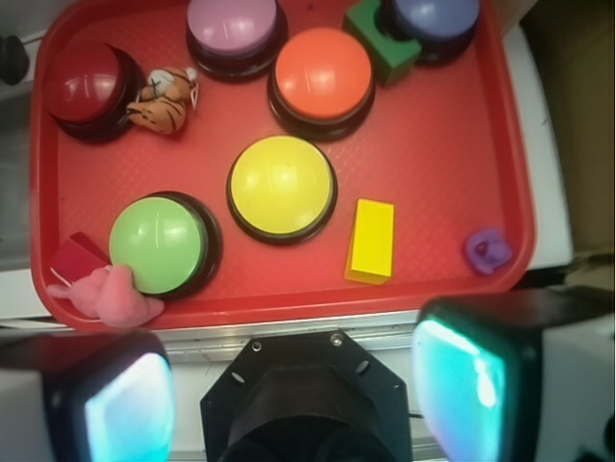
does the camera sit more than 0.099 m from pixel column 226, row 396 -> yes
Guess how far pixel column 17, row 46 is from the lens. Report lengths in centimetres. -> 27.3 cm.
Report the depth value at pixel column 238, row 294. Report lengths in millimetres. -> That's 257 mm.
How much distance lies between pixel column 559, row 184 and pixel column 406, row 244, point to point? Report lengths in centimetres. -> I'd say 15.2 cm.
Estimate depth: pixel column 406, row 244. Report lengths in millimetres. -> 256 mm or so.
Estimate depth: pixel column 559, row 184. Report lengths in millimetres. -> Its depth is about 261 mm.
